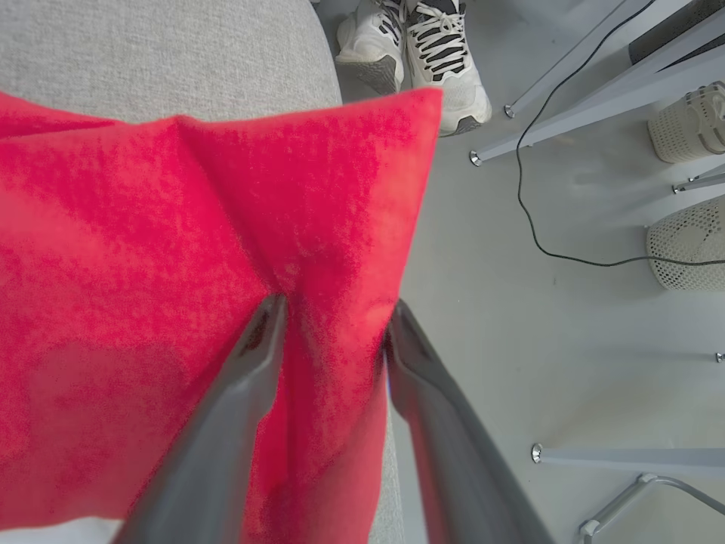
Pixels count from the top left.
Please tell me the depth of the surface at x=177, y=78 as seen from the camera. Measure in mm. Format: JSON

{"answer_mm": 180}

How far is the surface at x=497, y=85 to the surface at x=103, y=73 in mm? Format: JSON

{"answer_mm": 1079}

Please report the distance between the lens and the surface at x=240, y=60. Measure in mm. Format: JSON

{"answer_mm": 209}

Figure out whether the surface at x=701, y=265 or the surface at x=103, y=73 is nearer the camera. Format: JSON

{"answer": "surface at x=103, y=73"}

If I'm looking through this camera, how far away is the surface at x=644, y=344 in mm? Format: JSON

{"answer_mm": 1155}

